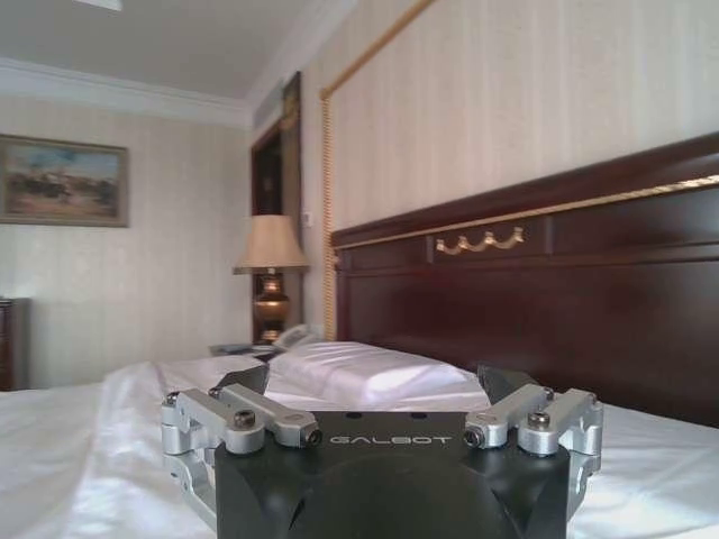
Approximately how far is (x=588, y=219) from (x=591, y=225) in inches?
0.63

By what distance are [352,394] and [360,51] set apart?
1.591 m

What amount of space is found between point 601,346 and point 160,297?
3.136 m

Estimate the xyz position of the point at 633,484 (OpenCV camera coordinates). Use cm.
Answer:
(36.1, 27.4, 56.5)

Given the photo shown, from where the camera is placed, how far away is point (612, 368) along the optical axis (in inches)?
37.86

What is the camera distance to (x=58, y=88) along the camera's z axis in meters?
3.085

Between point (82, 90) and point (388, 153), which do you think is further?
point (82, 90)

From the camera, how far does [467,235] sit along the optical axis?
1.334 metres

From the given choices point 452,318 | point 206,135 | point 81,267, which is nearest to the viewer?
point 452,318

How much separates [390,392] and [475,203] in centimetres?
59.5

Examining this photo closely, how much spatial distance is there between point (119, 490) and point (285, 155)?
2.475 meters

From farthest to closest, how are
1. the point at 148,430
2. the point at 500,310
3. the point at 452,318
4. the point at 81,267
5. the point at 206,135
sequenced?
the point at 206,135 → the point at 81,267 → the point at 452,318 → the point at 500,310 → the point at 148,430

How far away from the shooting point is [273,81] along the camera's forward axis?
10.263 feet

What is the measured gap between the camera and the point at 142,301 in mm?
3301

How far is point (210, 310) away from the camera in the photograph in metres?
3.526

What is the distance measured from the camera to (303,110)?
8.718 feet

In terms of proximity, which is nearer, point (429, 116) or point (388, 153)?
point (429, 116)

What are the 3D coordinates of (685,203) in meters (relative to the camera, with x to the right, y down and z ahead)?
(0.629, -0.132, 0.826)

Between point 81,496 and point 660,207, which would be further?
point 660,207

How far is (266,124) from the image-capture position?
10.898 ft

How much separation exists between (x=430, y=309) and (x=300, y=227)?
1.365 metres

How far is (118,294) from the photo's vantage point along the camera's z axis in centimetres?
322.6

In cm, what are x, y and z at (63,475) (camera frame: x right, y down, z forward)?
(-50.3, 35.0, 75.4)
